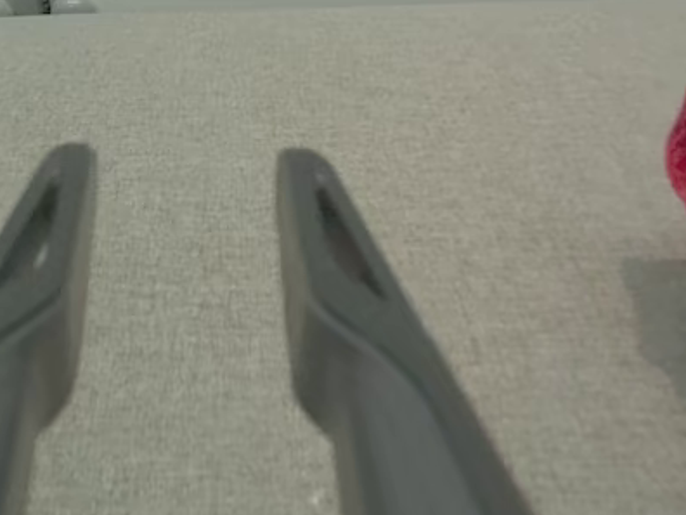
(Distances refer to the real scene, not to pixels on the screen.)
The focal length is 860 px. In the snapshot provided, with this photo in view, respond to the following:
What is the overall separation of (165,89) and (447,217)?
0.129 m

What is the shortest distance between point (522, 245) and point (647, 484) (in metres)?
0.078

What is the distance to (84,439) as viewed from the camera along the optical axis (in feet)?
0.675

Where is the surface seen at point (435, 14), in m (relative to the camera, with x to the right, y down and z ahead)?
(0.044, -0.117, 0.409)

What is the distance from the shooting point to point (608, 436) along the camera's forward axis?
21.9cm

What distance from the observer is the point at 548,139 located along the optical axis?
1.014ft

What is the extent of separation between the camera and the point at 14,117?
1.023 feet

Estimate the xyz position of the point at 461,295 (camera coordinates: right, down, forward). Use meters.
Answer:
(0.032, 0.010, 0.249)

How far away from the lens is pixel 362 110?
0.322 metres

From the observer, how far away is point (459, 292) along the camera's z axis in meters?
0.249

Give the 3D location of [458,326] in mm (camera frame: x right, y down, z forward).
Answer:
(29, 17, 240)

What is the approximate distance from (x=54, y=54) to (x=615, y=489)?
10.98 inches

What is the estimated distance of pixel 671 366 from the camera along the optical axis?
0.772 ft

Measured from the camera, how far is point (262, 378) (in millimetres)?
223

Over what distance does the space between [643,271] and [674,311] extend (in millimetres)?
15

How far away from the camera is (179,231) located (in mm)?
262
